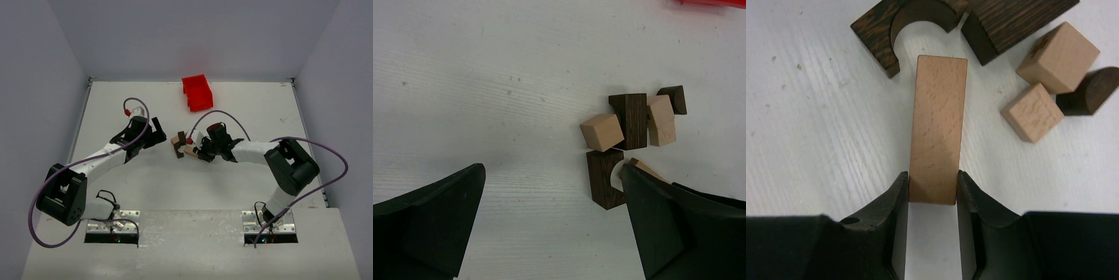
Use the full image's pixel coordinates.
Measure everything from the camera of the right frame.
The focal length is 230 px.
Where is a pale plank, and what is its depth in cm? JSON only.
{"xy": [938, 125], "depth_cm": 13.0}
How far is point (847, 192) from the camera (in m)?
0.154
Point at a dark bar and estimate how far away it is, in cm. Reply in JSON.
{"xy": [1019, 19], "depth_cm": 12.9}
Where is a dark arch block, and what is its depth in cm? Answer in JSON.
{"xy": [886, 35], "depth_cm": 12.7}
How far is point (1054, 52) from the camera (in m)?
0.134
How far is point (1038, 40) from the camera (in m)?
0.156
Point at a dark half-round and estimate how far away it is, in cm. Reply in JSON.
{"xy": [1093, 90], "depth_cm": 13.8}
